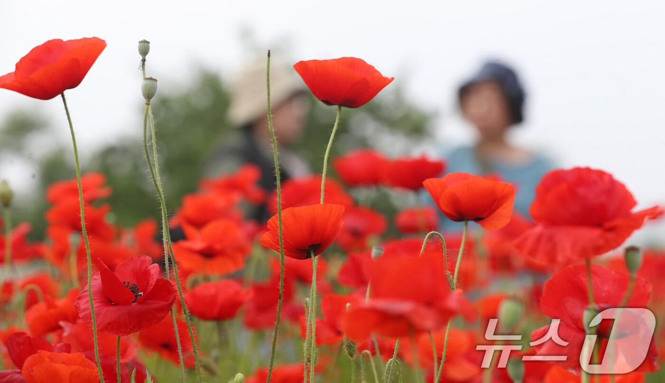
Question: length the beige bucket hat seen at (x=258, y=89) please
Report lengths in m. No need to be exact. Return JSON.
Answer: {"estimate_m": 0.3}

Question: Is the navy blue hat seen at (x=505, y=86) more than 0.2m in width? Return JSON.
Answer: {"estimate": true}

